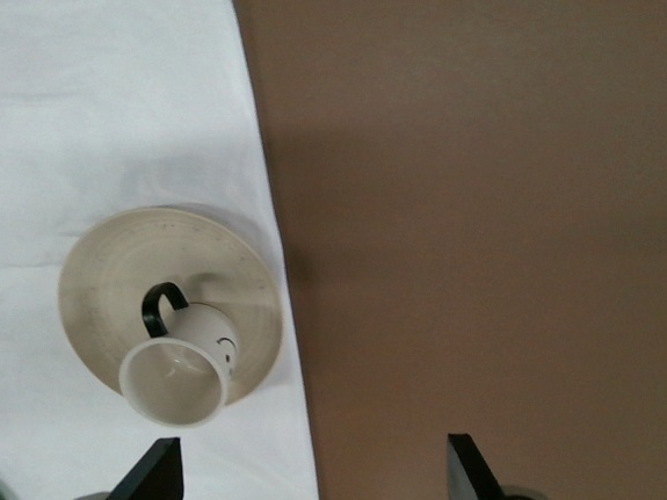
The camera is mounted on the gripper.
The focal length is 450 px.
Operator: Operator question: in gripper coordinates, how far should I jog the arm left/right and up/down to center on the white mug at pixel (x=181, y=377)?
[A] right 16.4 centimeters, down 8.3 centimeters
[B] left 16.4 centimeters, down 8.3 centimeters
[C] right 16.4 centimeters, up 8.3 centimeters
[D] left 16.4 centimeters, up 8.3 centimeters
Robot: B
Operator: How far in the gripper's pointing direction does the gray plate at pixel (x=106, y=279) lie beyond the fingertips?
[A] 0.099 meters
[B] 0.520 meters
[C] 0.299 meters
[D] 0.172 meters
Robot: C
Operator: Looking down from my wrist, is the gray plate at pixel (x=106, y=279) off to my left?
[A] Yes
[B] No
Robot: A
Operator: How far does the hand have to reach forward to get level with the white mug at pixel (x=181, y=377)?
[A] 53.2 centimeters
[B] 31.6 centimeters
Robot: B
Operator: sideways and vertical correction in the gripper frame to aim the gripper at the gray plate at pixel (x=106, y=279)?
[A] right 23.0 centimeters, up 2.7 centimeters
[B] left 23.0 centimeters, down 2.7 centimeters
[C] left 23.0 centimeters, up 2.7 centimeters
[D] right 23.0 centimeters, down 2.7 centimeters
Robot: C
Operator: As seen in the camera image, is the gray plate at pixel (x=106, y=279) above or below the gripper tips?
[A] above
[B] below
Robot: A
